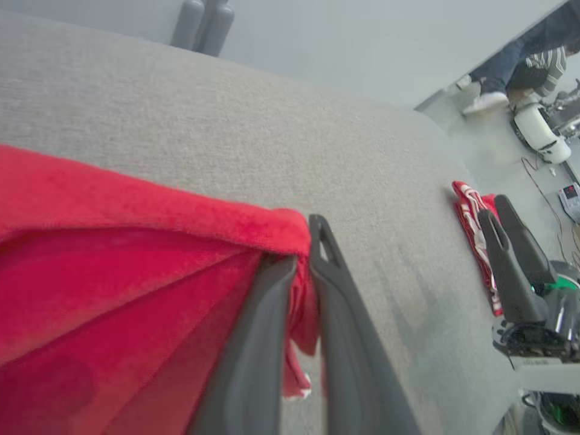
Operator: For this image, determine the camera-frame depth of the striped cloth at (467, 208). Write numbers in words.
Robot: forty-one centimetres
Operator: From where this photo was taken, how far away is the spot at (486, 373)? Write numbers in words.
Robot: thirty-three centimetres
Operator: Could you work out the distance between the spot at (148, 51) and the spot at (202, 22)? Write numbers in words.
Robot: thirty-three centimetres
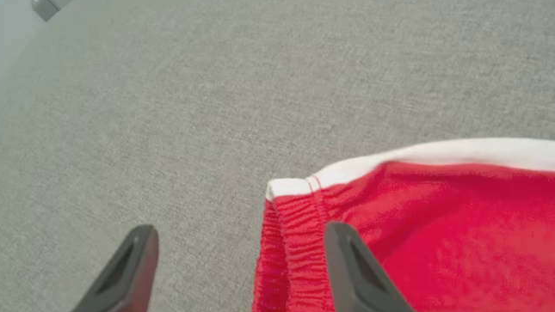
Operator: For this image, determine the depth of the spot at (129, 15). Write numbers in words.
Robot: forty-two centimetres
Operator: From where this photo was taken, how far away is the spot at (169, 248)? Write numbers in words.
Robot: twenty-three centimetres
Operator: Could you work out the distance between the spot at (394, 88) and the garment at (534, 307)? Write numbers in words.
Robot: thirteen centimetres
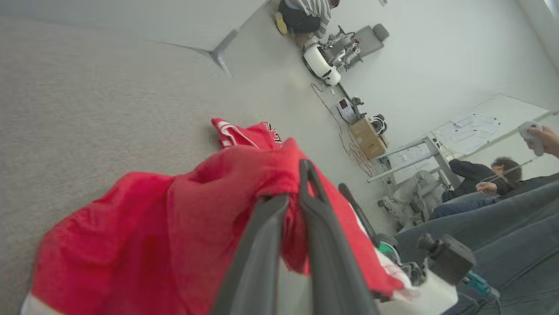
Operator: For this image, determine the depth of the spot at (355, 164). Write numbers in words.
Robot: two hundred forty-three centimetres
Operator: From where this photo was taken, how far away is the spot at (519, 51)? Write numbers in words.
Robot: two hundred fifty-six centimetres
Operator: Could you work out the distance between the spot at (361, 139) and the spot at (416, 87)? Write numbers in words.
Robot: ninety-eight centimetres
